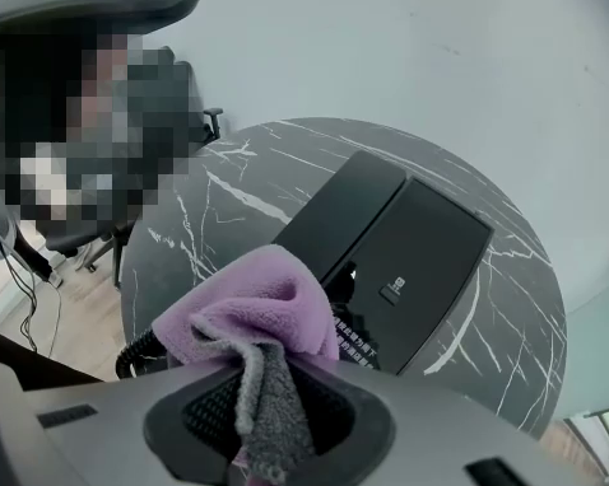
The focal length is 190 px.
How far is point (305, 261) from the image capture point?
0.123m

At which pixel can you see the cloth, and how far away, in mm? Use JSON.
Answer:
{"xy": [256, 311], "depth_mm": 93}

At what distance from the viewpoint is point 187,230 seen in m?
0.212

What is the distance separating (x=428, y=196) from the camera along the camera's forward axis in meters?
0.127

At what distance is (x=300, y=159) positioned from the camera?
0.346 meters

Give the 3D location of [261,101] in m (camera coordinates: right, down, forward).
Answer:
(-0.187, -0.706, 0.828)

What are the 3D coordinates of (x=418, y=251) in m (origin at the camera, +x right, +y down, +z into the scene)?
(0.072, 0.004, 0.116)

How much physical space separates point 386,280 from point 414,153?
45.7 centimetres

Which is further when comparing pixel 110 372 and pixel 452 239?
pixel 110 372

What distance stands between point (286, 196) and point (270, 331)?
0.688ft

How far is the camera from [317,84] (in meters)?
0.637

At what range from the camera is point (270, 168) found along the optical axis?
0.319m

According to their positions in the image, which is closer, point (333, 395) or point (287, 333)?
point (333, 395)

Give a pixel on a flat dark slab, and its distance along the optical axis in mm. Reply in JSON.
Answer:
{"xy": [396, 253], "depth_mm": 118}

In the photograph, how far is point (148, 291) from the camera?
15.4 cm

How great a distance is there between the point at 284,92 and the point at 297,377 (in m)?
0.978

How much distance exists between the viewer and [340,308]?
4.41 inches

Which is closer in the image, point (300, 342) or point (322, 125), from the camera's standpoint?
point (300, 342)
